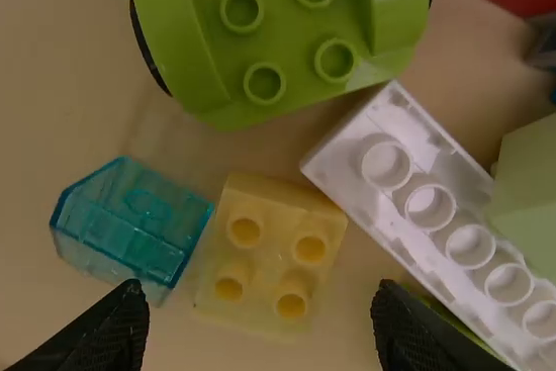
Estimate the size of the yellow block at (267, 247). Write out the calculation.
True size ≈ 4.1 cm
Endpoints: (238, 325), (292, 184)
Size in pixels = √((292 − 238)² + (325 − 184)²) = 151 px
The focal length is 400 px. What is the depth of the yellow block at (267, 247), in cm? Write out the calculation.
Distance from the camera = focal length × true size ÷ size in pixels = 400 × 4.1 ÷ 151 = 10.9 cm
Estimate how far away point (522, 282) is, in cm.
10.4
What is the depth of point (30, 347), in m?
0.138
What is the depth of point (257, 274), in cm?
10.4
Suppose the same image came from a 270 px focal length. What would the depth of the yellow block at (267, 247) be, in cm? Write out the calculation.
Distance from the camera = focal length × true size ÷ size in pixels = 270 × 4.1 ÷ 151 = 7.3 cm
